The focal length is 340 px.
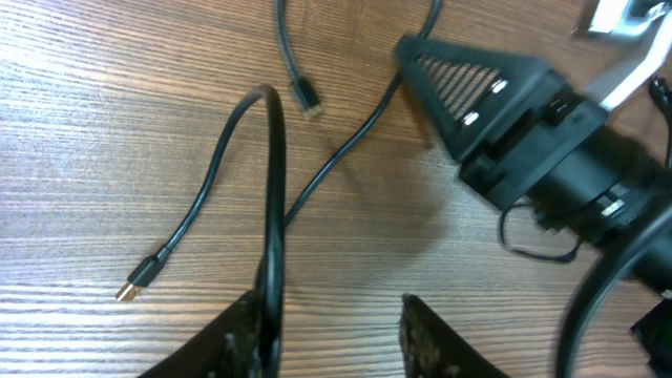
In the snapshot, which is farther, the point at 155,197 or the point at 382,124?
the point at 382,124

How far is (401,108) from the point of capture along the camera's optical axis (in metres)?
0.26

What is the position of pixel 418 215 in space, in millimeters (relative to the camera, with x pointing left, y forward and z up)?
(-68, 282, -22)

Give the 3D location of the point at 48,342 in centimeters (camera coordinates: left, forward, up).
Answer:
(18.1, 21.1, -9.6)

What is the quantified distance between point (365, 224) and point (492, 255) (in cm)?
13.5

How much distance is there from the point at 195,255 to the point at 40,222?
0.09 meters

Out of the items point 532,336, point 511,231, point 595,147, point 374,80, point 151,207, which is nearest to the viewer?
point 595,147

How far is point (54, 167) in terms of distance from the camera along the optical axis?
0.20m

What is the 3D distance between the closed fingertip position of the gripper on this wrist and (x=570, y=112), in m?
0.13

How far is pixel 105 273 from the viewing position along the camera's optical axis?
0.21 m

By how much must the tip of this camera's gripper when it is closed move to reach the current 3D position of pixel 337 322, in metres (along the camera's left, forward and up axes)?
(-0.002, 0.178, -0.073)

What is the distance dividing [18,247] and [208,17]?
0.585 feet

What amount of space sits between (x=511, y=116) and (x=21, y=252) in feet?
0.94

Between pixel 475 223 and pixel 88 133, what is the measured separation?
0.972 ft

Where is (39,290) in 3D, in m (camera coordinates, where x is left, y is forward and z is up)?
(0.181, 0.205, -0.061)

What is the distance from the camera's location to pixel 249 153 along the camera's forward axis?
232mm

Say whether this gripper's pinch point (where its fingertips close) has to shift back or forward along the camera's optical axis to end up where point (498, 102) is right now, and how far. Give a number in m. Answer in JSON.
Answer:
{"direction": "forward", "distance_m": 0.079}

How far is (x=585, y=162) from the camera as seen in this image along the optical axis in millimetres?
168

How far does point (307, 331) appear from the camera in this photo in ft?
0.87

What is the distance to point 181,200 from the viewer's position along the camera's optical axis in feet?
0.73

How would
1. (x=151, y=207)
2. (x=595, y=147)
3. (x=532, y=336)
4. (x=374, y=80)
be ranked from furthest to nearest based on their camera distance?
(x=532, y=336) > (x=374, y=80) > (x=151, y=207) > (x=595, y=147)

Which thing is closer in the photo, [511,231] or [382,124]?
[382,124]

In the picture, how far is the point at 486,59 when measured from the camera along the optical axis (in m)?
0.18

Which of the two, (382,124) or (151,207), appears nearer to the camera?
(151,207)

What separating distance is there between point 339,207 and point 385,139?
6.3 centimetres

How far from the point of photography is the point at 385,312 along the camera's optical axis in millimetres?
287

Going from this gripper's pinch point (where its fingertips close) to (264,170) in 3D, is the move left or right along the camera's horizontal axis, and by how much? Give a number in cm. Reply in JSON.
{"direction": "left", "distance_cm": 5.0}
